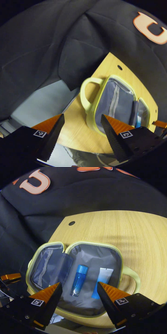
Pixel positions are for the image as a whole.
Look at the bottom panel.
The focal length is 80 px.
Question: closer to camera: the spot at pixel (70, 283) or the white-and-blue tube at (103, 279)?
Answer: the white-and-blue tube at (103, 279)

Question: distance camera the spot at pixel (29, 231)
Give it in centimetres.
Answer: approximately 61.9 centimetres

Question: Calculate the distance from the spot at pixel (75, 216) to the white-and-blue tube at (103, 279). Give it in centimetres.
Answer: approximately 57.4 centimetres

